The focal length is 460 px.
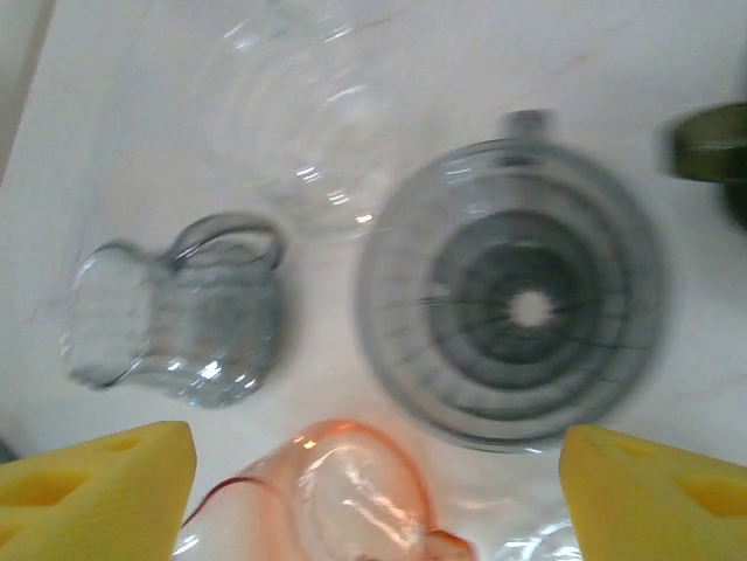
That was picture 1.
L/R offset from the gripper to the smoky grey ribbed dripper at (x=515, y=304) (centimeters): right 7
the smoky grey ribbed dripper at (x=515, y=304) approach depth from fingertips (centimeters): 13
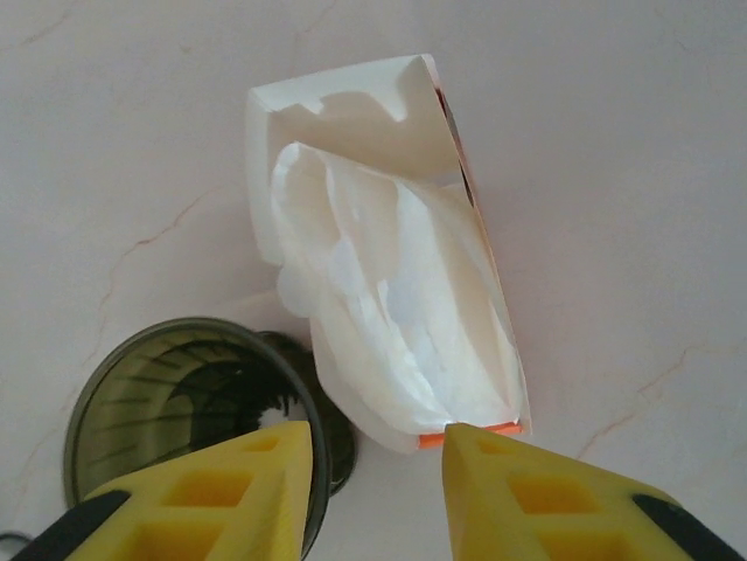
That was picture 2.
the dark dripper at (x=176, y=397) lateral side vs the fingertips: left
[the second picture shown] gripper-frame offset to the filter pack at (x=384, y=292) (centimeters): right 0, up 0, forward 6
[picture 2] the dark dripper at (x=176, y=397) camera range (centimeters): 20
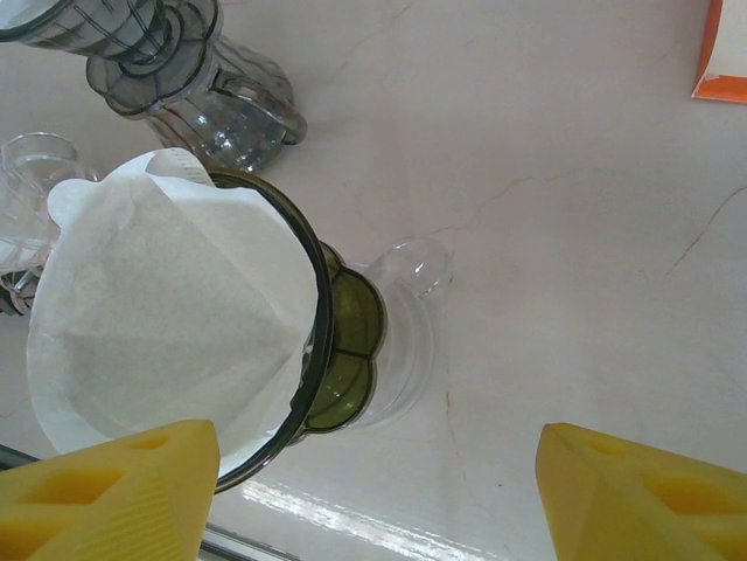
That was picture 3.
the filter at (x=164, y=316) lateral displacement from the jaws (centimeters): left 8
